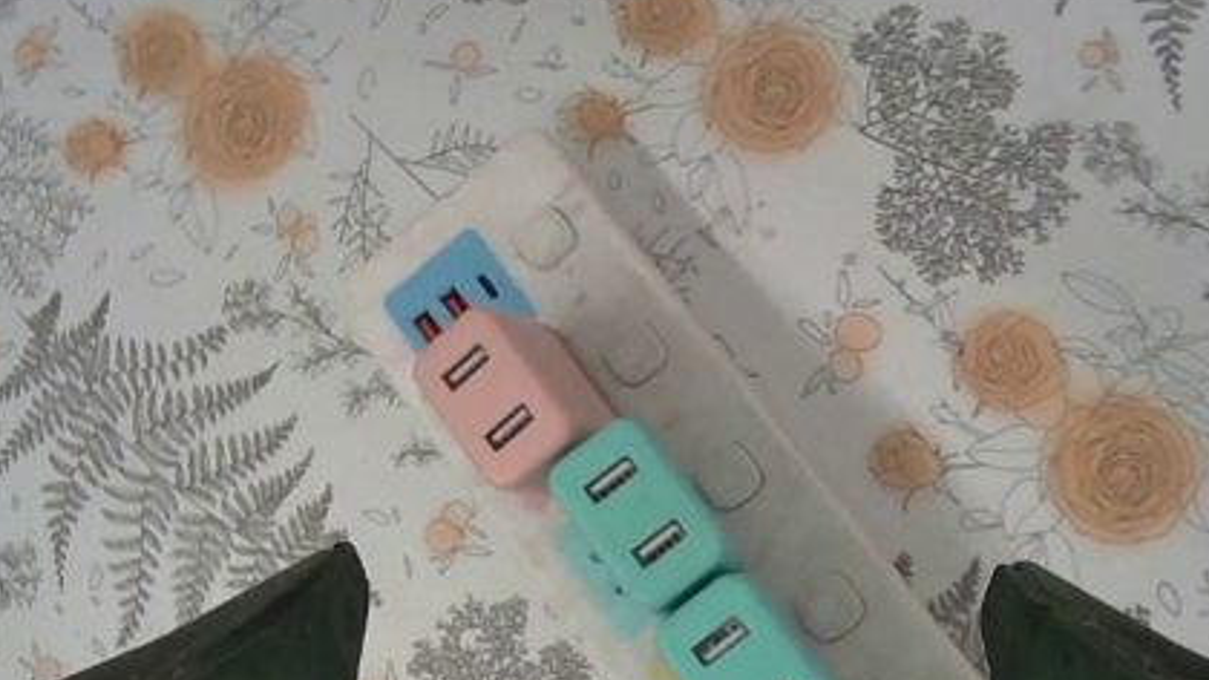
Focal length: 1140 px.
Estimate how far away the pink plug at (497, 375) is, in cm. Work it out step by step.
Physical size ≈ 4.0 cm
Edge pixels: (455, 320), (557, 453)
Size in the image = sqrt((557 - 455)^2 + (453 - 320)^2) = 168 px
Distance from the camera = focal length * physical size / size in the image = 1140 * 4.0 / 168 = 27.1 cm
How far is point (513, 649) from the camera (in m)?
0.332
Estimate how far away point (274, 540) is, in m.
0.351
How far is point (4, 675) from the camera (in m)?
0.364
